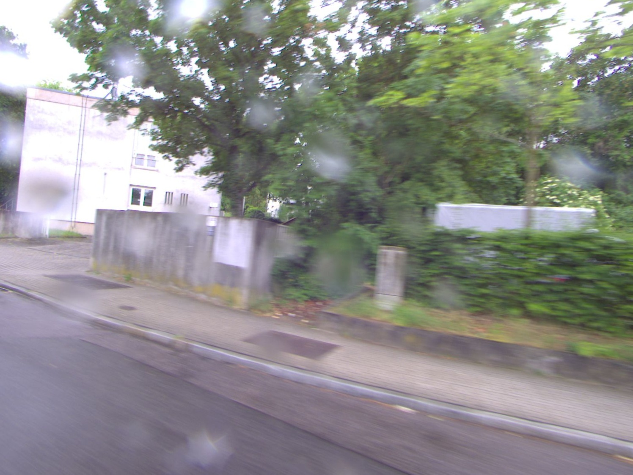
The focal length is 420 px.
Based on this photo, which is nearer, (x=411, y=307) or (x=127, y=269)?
(x=411, y=307)

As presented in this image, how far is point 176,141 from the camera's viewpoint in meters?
14.8

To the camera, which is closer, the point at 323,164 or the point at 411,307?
the point at 411,307

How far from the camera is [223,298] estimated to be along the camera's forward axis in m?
8.70

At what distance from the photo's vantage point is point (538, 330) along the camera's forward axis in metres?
6.77

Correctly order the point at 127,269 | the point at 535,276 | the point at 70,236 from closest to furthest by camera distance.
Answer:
the point at 535,276
the point at 127,269
the point at 70,236

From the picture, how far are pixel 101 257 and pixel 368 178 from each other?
7628mm

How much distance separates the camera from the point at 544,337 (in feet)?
21.2

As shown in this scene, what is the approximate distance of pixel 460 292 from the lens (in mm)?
7628

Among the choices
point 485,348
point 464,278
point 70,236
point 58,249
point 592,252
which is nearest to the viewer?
point 485,348

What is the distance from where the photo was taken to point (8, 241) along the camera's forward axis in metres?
18.4

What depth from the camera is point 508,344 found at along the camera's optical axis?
620 cm

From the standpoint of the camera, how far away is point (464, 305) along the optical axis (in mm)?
7513

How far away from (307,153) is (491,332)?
6296 mm

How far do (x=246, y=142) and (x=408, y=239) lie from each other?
207 inches

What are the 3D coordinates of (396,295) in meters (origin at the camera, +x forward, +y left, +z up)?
(7.68, -1.46, -1.02)

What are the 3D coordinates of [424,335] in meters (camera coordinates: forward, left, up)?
(6.49, -1.65, -1.46)

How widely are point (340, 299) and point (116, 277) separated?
612 cm

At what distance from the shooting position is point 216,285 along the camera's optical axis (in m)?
8.84

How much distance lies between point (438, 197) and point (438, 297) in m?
3.33

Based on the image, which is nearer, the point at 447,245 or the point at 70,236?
the point at 447,245

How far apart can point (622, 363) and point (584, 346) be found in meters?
0.45

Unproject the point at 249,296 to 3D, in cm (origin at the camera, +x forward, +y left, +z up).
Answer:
(836, 136, -116)
